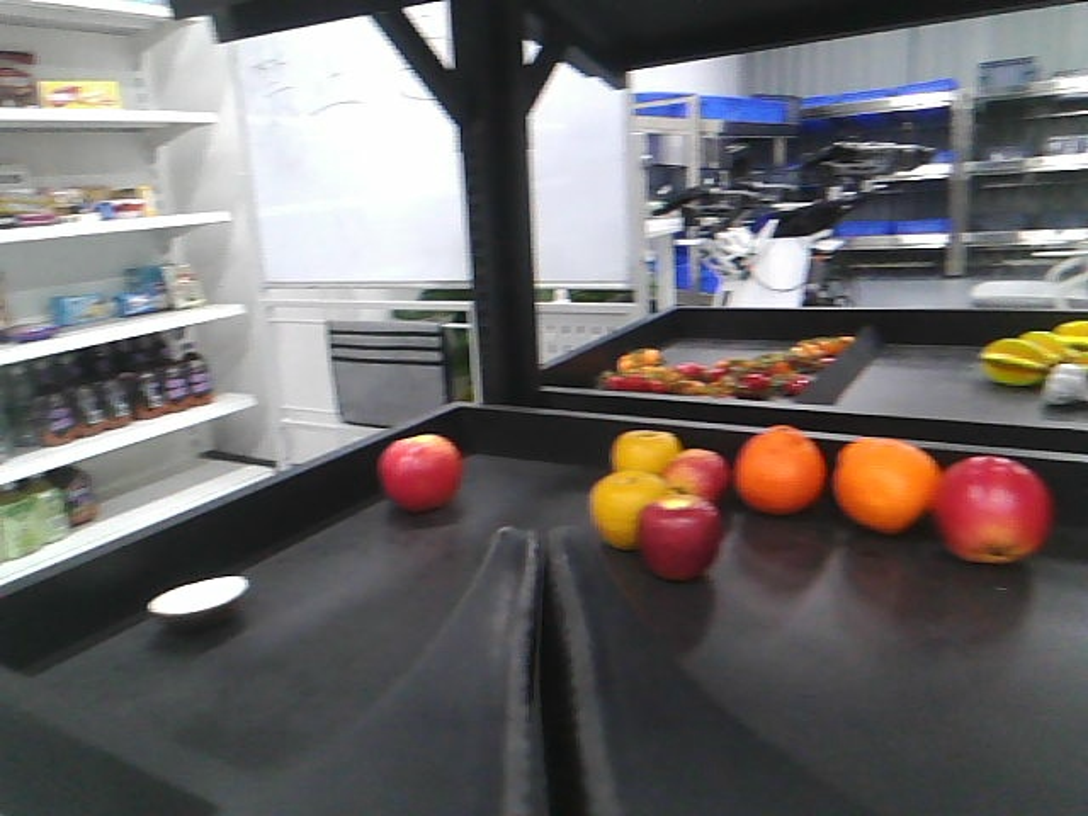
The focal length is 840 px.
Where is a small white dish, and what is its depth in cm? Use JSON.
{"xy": [196, 599], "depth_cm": 76.1}
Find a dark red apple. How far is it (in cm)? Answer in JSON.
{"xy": [679, 536], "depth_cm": 76.5}
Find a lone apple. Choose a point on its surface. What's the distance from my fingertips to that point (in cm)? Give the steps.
Where the fingertips would meet: at (541, 591), depth: about 12.0 cm
Lone apple: at (422, 470), depth: about 97.6 cm
Forward = object depth - fingertip depth = 97.6 - 12.0 = 85.6 cm
Right of the fingertips: about -13.7 cm
Down from the fingertips: about 7.2 cm
Distance = sqrt(forward^2 + right^2 + down^2) = sqrt(85.6^2 + (-13.7)^2 + 7.2^2) = 87.0 cm
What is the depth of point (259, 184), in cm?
239.1
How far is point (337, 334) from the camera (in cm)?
235.9
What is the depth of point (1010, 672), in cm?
61.9
